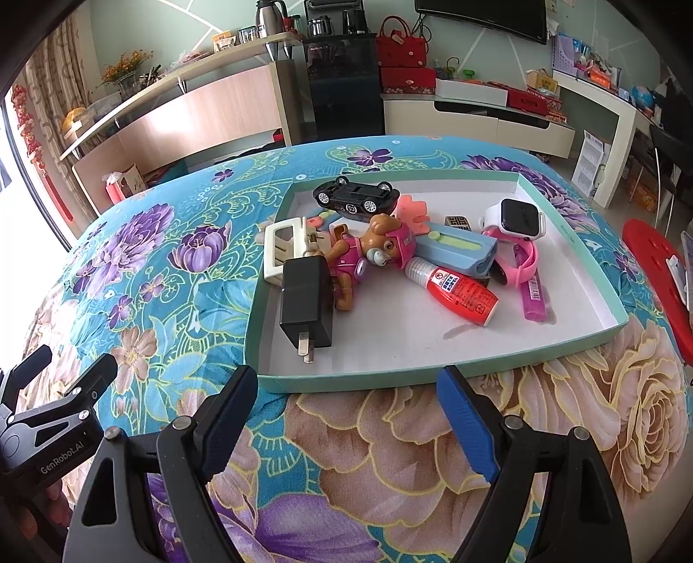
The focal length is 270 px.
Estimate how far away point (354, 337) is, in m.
0.18
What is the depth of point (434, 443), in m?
0.13
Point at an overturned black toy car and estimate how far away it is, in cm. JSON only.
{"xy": [355, 197], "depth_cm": 20.4}
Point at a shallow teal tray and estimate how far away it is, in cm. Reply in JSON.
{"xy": [277, 381], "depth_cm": 14.6}
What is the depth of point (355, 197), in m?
0.20
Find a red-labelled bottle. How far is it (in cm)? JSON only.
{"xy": [459, 292], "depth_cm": 17.2}
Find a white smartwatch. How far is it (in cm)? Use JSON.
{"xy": [518, 219], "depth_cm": 18.1}
